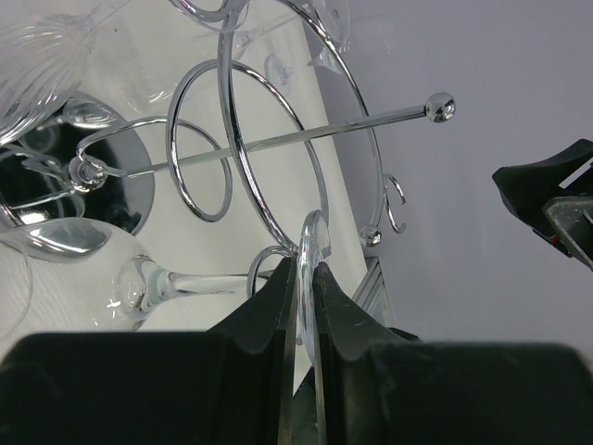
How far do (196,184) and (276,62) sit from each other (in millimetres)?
299

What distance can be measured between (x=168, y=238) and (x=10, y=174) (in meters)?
0.156

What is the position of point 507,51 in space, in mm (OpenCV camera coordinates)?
(363, -303, 631)

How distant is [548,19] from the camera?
1.928ft

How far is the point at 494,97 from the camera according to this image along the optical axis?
666 mm

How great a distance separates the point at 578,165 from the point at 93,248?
0.467 metres

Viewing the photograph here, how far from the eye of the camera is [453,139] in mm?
728

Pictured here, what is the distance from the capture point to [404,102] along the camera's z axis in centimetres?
74.3

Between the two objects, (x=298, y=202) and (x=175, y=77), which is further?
(x=298, y=202)

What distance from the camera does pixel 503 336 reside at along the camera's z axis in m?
0.857

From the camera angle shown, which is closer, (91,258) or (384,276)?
(91,258)

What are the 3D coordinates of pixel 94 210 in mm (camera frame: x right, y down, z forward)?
(-180, -11, 313)

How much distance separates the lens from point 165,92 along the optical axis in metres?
0.407

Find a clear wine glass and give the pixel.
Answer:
[158, 279]

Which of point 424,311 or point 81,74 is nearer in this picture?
point 81,74

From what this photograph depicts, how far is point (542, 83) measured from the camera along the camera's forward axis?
24.56 inches

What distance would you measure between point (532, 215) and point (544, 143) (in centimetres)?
38.0

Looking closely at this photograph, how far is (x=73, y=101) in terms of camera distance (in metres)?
0.310
